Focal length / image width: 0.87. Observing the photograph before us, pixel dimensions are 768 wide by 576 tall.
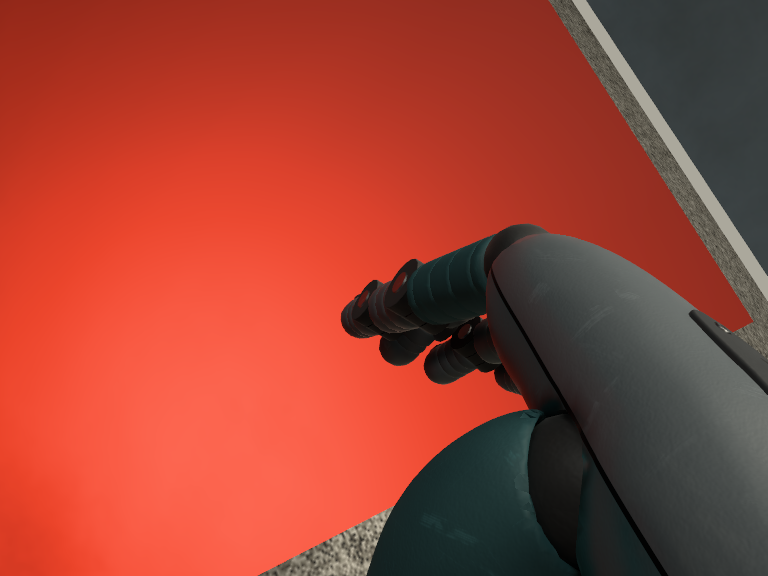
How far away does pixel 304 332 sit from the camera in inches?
15.34

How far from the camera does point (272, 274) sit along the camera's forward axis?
0.397 m

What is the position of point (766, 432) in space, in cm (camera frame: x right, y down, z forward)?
(4.6, 1.7, 8.1)

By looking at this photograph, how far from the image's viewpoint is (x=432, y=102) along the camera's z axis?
2.045 feet

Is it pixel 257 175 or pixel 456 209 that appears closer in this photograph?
pixel 257 175

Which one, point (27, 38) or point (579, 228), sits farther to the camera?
point (579, 228)

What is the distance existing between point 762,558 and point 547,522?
29 mm

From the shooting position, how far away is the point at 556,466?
94 mm

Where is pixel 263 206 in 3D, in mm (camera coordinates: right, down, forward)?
(-75, -51, 420)

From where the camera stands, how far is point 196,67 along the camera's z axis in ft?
1.463

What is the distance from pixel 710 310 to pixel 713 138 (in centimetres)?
433.8

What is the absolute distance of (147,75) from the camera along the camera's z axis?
0.414 meters

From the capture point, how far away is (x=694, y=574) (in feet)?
0.235

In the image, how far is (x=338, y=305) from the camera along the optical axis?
1.370 ft

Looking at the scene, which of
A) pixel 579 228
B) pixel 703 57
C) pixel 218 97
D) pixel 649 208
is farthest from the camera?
pixel 703 57

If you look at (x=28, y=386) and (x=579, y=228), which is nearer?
(x=28, y=386)

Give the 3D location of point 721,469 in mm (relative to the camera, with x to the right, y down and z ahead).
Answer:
(39, 21, 77)

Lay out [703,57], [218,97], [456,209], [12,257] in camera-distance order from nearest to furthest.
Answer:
[12,257], [218,97], [456,209], [703,57]

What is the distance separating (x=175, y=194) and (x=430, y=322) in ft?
0.819

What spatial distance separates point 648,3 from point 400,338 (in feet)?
17.433

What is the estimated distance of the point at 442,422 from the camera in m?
0.423

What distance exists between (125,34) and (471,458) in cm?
40.8
